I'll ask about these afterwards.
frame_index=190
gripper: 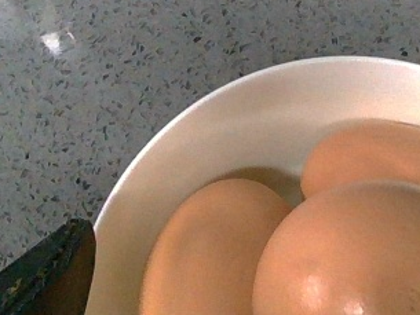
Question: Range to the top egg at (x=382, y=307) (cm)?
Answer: Approx. 7.6 cm

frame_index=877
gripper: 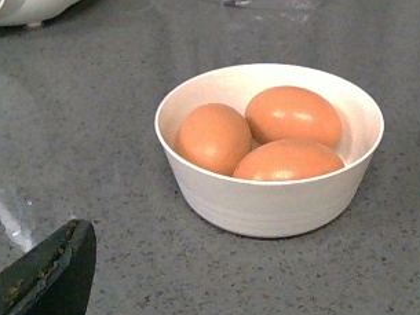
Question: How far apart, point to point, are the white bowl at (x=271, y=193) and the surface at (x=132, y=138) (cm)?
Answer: Approx. 14.2 cm

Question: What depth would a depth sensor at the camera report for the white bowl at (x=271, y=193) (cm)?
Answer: Approx. 24.1 cm

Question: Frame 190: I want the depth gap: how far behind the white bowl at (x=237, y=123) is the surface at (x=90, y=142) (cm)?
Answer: Approx. 5.0 cm

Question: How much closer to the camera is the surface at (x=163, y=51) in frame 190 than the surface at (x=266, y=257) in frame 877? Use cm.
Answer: 7.1 cm

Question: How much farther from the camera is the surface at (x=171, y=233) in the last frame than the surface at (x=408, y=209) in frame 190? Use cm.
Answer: 20.3 cm

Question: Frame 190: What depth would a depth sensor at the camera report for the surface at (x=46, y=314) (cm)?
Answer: Approx. 8.6 cm

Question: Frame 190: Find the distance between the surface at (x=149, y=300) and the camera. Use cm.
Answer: Approx. 12.2 cm

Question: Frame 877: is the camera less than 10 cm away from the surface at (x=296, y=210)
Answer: No

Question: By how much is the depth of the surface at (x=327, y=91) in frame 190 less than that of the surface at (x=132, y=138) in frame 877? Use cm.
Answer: 22.6 cm

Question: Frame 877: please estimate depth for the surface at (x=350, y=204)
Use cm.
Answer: Approx. 29.5 cm

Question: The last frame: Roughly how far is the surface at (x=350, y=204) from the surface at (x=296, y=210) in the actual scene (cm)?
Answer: Approx. 5.4 cm

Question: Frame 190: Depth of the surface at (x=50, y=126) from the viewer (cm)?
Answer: Approx. 18.9 cm

